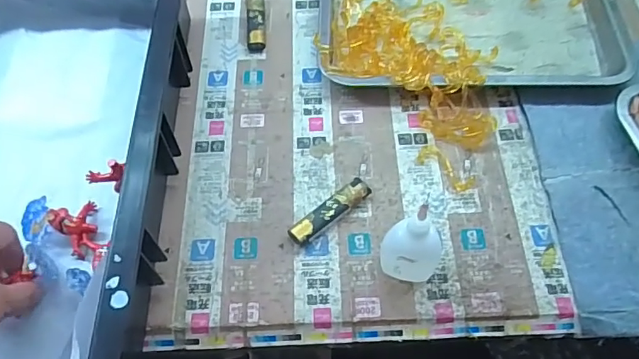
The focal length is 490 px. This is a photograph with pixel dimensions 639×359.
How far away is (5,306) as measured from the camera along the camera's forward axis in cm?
33.3

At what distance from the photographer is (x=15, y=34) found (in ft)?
1.759

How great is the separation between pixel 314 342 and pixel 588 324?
0.701ft

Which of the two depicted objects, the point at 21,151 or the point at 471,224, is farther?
the point at 21,151

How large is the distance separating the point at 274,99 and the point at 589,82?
0.313 metres

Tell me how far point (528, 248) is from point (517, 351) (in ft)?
2.352

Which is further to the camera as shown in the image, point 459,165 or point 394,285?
point 459,165

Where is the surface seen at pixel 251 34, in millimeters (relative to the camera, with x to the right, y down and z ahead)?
(-71, -150, 530)

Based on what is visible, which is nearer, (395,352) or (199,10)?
(395,352)

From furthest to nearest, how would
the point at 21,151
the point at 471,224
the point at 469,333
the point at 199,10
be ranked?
1. the point at 199,10
2. the point at 21,151
3. the point at 471,224
4. the point at 469,333

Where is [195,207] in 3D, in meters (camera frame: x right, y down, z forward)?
(-0.109, 0.025, 0.435)

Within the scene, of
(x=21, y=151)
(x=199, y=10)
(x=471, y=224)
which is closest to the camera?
(x=471, y=224)

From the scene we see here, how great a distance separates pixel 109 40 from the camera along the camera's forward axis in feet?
1.763

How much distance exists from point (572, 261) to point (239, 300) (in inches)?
10.72

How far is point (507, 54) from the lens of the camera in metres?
0.517

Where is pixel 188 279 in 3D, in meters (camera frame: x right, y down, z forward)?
(-0.107, 0.082, 0.401)

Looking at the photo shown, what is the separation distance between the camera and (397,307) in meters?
0.384

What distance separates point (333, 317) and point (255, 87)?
24.9 centimetres

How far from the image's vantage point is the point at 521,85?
49.3 cm

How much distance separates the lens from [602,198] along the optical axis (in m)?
0.424

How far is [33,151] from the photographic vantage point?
46.8 cm

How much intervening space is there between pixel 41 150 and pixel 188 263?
188 millimetres

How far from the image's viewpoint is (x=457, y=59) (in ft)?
1.671
